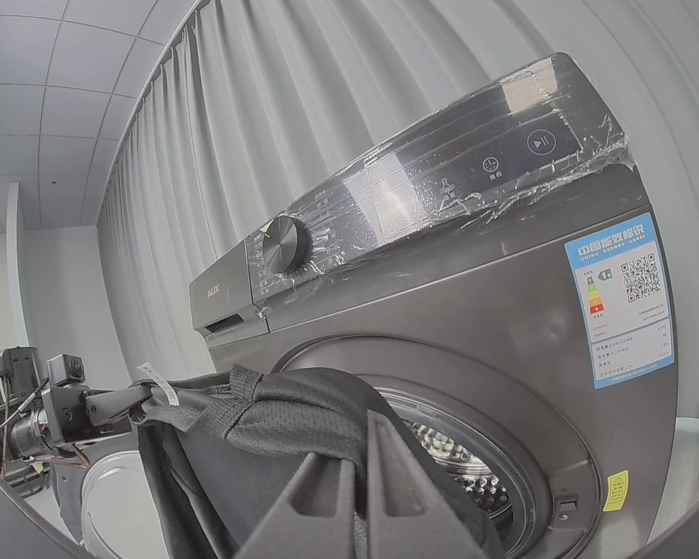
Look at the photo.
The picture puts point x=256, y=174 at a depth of one hundred one centimetres.
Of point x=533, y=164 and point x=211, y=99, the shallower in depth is point x=533, y=164.
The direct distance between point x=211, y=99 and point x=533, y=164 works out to one hundred fifty-nine centimetres.
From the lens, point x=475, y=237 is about eighteen centimetres away.
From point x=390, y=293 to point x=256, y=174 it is one hundred centimetres.
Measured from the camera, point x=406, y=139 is twenty centimetres away.
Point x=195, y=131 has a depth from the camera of one hundred twenty-three centimetres.
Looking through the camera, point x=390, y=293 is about twenty-two centimetres away.
